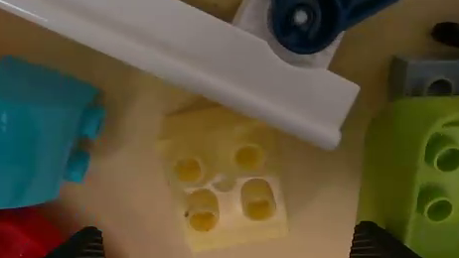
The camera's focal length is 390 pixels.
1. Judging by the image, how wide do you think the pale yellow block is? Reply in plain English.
The pale yellow block is approximately 0.03 m in width.
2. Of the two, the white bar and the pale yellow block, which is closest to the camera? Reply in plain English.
Between the white bar and the pale yellow block, the one that comes first in depth is the white bar.
